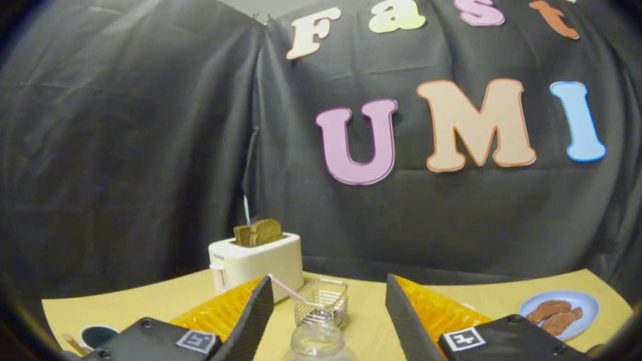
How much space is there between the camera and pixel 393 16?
753mm

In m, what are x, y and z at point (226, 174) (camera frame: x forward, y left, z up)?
(1.041, 0.431, 0.034)

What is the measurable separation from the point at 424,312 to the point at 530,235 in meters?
0.713

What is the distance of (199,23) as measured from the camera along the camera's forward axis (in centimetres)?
80.4

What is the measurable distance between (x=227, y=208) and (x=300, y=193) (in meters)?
0.360

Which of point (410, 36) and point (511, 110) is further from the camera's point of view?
point (410, 36)

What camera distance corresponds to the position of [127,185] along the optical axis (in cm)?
66.4

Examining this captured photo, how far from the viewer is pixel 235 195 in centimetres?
108.2

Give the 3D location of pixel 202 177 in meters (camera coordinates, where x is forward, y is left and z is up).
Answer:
(0.946, 0.509, 0.018)

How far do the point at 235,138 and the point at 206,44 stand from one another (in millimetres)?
565

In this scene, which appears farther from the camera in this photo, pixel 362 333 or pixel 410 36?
pixel 410 36

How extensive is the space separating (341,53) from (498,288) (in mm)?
1080

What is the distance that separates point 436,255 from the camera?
2.201 feet

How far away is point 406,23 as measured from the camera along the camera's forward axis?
72.1cm

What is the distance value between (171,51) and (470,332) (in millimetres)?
1187

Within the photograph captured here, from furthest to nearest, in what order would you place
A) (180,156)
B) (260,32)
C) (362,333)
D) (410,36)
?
(260,32) > (180,156) > (410,36) > (362,333)

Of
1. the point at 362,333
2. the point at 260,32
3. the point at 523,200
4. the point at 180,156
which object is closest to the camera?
the point at 362,333

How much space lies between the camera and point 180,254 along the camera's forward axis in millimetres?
833

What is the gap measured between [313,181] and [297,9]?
3.786 ft

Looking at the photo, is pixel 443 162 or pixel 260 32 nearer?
pixel 443 162

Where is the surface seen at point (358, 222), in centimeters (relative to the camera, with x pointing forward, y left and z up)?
(83.3, -13.3, -16.8)

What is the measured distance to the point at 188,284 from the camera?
1.772 feet

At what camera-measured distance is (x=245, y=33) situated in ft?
3.493
